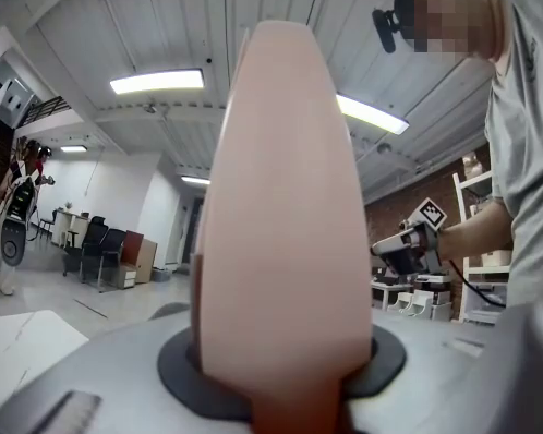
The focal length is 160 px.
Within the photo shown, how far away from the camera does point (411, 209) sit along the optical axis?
2.40 meters

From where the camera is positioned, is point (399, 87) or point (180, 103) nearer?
point (399, 87)

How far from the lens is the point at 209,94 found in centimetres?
178.7

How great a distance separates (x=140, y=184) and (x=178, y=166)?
120.0 centimetres

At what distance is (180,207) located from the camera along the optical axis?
14.464 feet

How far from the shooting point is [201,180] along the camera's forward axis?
3537 mm

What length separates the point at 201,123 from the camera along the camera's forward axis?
2.36 meters

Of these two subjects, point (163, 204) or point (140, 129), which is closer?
point (140, 129)

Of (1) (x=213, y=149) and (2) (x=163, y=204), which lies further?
(2) (x=163, y=204)

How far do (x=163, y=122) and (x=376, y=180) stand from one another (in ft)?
14.27

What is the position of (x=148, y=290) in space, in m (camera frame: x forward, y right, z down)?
(2.424, -2.216, 1.320)

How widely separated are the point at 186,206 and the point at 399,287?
5545 mm

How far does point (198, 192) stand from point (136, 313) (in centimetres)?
414.6

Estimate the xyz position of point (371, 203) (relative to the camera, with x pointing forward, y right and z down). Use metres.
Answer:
(3.595, 2.409, -0.335)

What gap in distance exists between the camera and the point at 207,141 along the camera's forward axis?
2816 mm

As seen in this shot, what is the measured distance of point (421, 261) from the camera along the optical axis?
284 mm

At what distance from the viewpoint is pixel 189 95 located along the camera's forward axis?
5.891ft

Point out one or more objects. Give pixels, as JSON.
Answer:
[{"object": "folder", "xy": [284, 215]}]
